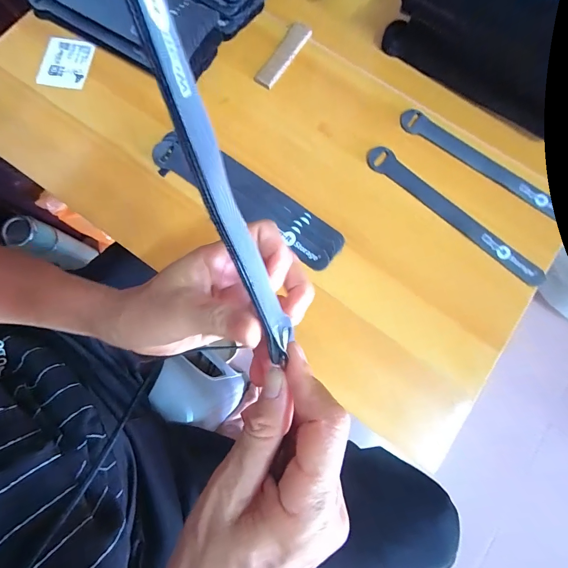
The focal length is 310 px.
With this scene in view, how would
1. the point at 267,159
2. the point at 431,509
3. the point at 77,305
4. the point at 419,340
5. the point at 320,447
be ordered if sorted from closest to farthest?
the point at 320,447
the point at 77,305
the point at 419,340
the point at 267,159
the point at 431,509

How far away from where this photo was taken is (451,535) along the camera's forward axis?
0.355 metres

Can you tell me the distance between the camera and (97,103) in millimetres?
329

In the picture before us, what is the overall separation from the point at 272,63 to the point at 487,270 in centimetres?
30.3

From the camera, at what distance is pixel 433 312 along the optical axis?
0.292 meters

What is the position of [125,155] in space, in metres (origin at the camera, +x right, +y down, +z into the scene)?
(-0.159, -0.129, 0.316)

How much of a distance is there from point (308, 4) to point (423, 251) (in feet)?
1.000

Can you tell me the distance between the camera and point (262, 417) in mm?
155

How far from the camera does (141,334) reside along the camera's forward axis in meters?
0.192

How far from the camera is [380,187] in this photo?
1.035ft

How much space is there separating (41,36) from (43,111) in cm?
9.5

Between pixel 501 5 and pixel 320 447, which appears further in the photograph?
pixel 501 5

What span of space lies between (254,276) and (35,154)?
12.52 inches

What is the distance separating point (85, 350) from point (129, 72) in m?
0.306

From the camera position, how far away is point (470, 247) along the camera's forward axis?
0.301 meters

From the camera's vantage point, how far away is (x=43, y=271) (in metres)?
0.241

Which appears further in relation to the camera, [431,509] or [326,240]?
[431,509]

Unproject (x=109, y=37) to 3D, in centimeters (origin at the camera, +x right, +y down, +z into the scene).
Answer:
(-17.6, -24.9, 31.7)

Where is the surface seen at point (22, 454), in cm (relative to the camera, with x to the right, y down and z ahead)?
(-18.3, 11.9, 22.0)

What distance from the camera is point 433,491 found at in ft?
1.271

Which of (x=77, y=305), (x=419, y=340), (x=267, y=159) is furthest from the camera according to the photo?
(x=267, y=159)

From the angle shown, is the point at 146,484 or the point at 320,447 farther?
the point at 146,484

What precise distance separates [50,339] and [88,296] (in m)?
0.170
